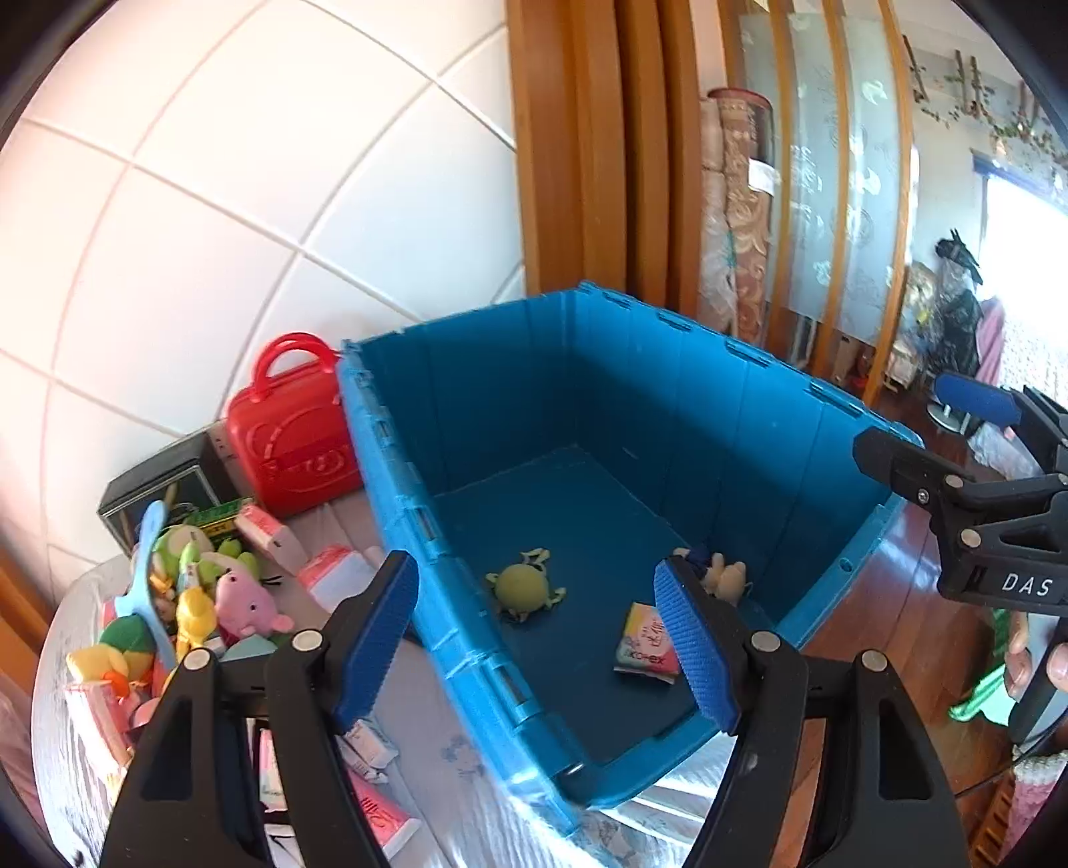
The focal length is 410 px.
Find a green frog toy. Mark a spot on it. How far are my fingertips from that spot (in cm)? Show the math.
Where the fingertips would meet: at (531, 559), depth: about 13.1 cm
Green frog toy: at (523, 588), depth: about 48.3 cm
Ahead = object depth - fingertip depth = 48.3 - 13.1 = 35.2 cm
Right of the fingertips: about -1.1 cm
Down from the fingertips: about 13.1 cm
Straight-line distance = sqrt(ahead^2 + right^2 + down^2) = sqrt(35.2^2 + (-1.1)^2 + 13.1^2) = 37.6 cm
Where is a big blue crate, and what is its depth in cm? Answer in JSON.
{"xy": [380, 428], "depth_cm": 30.4}
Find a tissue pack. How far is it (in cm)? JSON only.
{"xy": [645, 645], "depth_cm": 40.1}
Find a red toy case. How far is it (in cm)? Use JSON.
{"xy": [293, 441], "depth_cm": 57.9}
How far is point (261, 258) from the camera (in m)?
0.540
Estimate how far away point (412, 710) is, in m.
0.391
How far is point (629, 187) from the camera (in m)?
0.739
